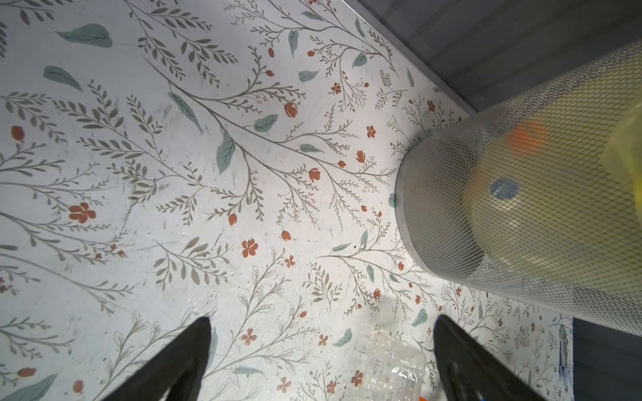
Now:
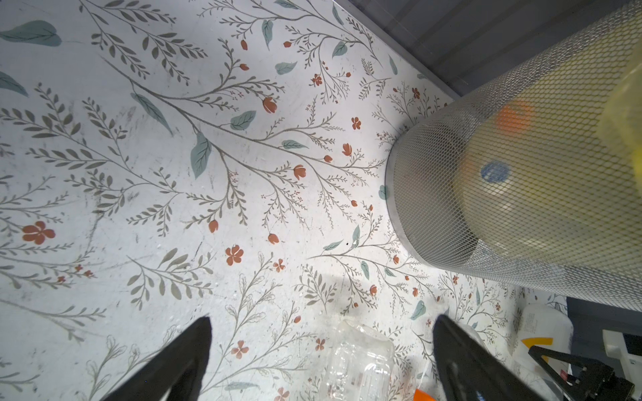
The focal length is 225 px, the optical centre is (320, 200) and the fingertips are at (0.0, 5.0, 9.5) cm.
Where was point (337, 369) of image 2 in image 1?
[338, 366]
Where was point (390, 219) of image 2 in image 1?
[397, 226]
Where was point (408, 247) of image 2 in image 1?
[414, 255]
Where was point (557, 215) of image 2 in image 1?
[560, 234]
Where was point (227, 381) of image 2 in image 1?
[235, 365]
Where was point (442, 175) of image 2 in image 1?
[452, 188]
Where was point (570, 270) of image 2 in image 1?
[571, 289]
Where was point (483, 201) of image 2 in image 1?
[489, 216]
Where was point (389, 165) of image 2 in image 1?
[400, 174]
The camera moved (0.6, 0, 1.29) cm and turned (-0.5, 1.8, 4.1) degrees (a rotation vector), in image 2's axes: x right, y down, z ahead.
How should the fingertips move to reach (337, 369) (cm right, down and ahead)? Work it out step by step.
In image 1: (338, 366)
Lens distortion: small
With the camera's turn undone = (338, 366) rotated by (0.5, -1.8, -4.1) degrees = (342, 361)
Disparity in y = 361 − 369 = -8 px, too small to triangulate
Depth by eye ≈ 24.7 cm
Right of the camera ≈ 1.8 cm
Down from the camera ≈ 17.4 cm
From the fingertips = (right, down, depth) − fingertips = (1.8, 17.4, 24.7) − (0.0, 5.0, 9.5) = (1.8, 12.4, 15.2) cm
Would closing now pinch that exact spot? no
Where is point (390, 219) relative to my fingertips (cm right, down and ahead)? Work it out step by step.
In image 1: (397, 226)
Lens distortion: small
With the camera's turn undone = (397, 226) rotated by (0.5, -1.8, -4.1) degrees = (391, 219)
Disparity in x = 391 − 390 = 1 px, too small to triangulate
Depth by eye ≈ 31.1 cm
Right of the camera = (x − centre x) × depth / focal length = (390 − 320) × 31.1 / 225 = 9.7 cm
Down from the camera = (y − centre y) × depth / focal length = (219 − 200) × 31.1 / 225 = 2.6 cm
From the fingertips = (right, down, depth) − fingertips = (9.7, 2.6, 31.1) − (0.0, 5.0, 9.5) = (9.7, -2.4, 21.6) cm
Would closing now pinch that exact spot? no
